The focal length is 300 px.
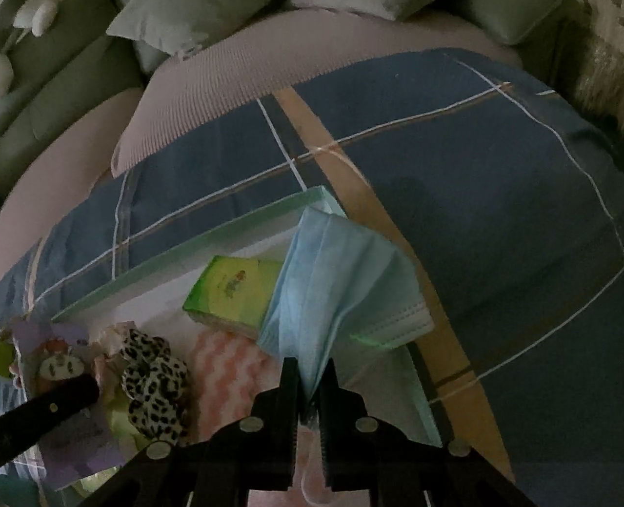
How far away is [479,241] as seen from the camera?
17.7cm

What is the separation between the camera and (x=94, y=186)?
0.408 m

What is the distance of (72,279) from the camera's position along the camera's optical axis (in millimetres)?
259

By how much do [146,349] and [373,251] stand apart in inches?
5.66

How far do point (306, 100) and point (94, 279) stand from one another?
0.294 metres

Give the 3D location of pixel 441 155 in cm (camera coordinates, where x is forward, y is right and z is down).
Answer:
(21.7, 10.3, -8.1)

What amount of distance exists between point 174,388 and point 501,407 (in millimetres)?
181

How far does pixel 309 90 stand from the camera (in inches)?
12.47

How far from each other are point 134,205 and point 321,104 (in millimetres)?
228

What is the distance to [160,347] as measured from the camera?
6.42 inches

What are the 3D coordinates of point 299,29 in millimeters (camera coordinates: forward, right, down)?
(429, -18, -405)

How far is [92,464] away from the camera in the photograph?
113 mm

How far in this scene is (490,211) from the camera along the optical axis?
184 mm

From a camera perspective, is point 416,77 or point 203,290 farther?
point 416,77

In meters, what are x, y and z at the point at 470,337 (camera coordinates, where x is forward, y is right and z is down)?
(0.153, 0.093, 0.047)

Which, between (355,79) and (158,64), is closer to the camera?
(355,79)

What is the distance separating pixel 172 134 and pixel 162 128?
0.042 metres

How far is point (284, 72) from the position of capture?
0.371 metres

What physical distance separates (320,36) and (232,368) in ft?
1.618

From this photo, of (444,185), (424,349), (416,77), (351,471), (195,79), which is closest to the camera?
(351,471)

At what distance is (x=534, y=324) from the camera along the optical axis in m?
0.144

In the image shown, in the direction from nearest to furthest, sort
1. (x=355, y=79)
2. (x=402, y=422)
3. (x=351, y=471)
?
(x=351, y=471) < (x=402, y=422) < (x=355, y=79)

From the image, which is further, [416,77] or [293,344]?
[416,77]
